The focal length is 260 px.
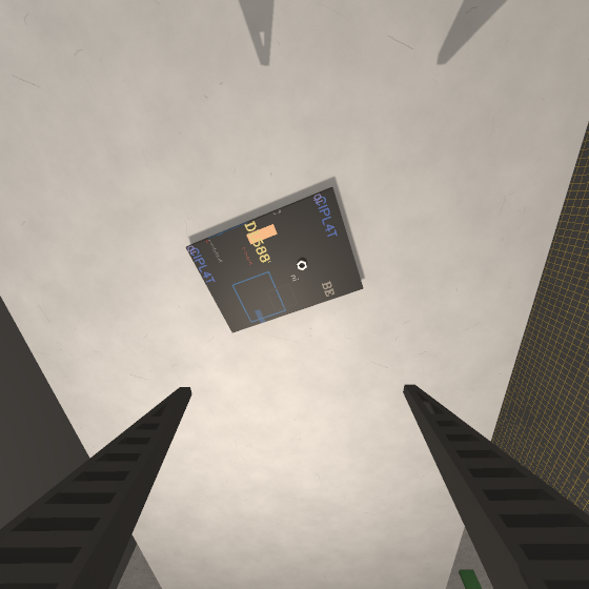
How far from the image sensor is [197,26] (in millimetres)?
223

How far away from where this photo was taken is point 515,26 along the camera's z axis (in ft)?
0.72

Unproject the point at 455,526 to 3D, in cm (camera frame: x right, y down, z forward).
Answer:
(31.4, 45.2, 49.7)

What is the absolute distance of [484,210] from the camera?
277 mm

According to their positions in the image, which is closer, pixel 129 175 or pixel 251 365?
pixel 129 175

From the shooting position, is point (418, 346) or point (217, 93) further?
point (418, 346)

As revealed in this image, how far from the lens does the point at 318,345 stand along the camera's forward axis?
0.35 m

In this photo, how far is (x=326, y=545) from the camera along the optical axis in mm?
530

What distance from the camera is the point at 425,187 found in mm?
269

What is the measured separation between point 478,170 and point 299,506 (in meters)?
0.60

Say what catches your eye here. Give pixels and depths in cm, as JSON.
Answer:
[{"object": "book", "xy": [270, 259], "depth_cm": 28.6}]

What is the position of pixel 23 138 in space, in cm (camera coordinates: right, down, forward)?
(-27.4, -15.8, 25.8)

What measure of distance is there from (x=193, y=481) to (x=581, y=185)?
2.787ft

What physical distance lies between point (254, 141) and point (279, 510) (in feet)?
2.01

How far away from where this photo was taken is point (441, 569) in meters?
0.56

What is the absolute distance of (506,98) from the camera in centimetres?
23.9

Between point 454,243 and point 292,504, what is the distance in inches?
20.63
